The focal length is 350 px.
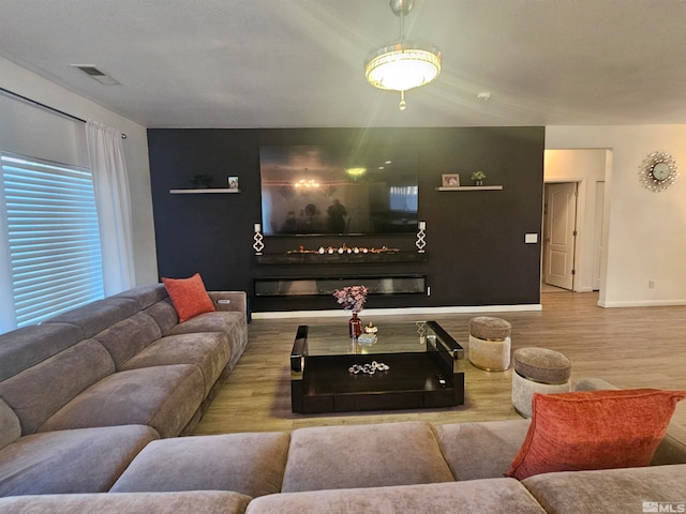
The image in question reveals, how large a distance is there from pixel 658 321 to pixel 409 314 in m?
3.22

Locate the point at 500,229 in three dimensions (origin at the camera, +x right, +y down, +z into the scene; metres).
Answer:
(2.34, -0.41, 5.14)

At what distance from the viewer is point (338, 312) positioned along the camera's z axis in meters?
5.11

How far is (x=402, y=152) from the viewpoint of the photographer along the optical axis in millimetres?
4906

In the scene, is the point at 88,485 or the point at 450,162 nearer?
the point at 88,485

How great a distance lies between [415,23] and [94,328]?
3.05m

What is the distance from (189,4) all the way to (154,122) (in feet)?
9.61

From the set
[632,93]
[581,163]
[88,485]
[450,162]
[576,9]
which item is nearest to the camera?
[88,485]

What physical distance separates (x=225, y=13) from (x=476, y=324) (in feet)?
10.1

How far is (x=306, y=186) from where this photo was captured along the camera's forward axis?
4.84 metres

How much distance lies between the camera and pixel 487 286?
5.21 metres

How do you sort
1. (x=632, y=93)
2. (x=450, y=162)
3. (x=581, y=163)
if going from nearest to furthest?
1. (x=632, y=93)
2. (x=450, y=162)
3. (x=581, y=163)

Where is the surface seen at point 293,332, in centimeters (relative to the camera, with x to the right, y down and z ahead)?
(-63, 96, 440)

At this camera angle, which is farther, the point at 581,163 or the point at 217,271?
the point at 581,163

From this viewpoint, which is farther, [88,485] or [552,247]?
[552,247]

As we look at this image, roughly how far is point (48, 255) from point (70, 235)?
34cm

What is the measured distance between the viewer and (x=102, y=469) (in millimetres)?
1340

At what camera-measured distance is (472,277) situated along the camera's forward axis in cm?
520

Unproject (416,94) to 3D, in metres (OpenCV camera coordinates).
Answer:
(0.75, -1.66, 3.54)

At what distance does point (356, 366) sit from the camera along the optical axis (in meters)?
2.95

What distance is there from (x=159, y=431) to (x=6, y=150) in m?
2.63

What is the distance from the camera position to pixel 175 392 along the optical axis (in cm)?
201

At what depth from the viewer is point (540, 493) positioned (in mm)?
876
